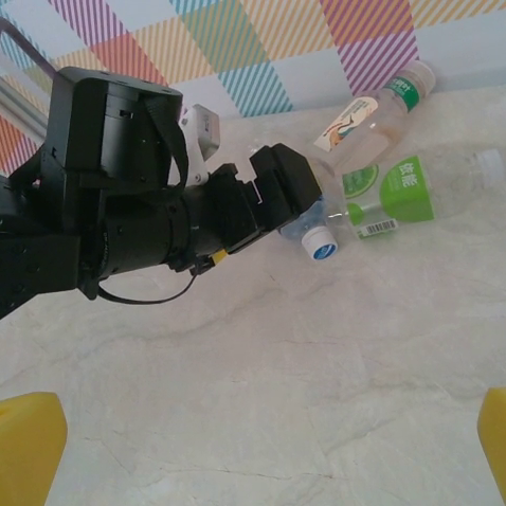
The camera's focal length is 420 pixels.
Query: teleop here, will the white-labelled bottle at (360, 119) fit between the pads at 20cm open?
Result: Yes
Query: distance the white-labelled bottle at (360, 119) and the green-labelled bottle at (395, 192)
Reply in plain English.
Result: A straight line from the white-labelled bottle at (360, 119) to the green-labelled bottle at (395, 192) would be 10.3cm long.
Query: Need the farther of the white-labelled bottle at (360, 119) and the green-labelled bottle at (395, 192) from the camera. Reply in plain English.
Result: Looking at the white-labelled bottle at (360, 119) and the green-labelled bottle at (395, 192), the one further back is the white-labelled bottle.
